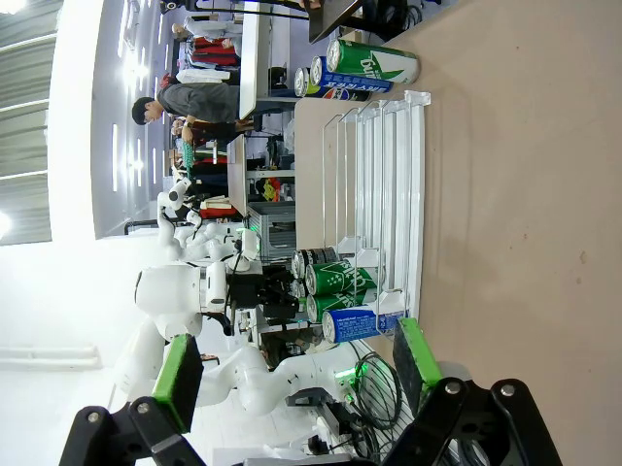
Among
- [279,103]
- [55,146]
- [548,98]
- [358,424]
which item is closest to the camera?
[548,98]

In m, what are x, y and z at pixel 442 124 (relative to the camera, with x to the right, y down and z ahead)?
(0.180, -0.160, 0.446)

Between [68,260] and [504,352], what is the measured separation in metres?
4.178

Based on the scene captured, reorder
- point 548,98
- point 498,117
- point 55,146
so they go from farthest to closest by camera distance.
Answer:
point 55,146 > point 498,117 > point 548,98

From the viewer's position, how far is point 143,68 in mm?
4626

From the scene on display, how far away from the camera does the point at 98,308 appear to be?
3535 millimetres

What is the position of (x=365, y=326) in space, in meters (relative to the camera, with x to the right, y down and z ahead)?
(0.082, 0.129, 0.519)

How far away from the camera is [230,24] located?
12.835 ft

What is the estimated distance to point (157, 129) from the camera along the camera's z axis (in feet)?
19.331

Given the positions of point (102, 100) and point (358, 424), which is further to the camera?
point (102, 100)

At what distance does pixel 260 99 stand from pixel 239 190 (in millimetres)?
892

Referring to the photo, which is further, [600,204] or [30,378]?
[30,378]

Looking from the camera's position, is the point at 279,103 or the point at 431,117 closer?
the point at 431,117

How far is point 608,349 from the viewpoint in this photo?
229 mm

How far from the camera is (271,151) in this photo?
167.40 inches

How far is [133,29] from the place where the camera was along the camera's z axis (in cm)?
389.3

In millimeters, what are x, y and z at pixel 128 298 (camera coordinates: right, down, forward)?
(-2096, 663, 3659)

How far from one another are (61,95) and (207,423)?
3.659 m

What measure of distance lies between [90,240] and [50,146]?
1159 millimetres

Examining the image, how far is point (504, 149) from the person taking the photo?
349mm

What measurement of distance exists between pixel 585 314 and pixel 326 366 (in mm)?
900

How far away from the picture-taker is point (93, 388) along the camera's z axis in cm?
323.3

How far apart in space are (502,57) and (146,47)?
19.150 feet
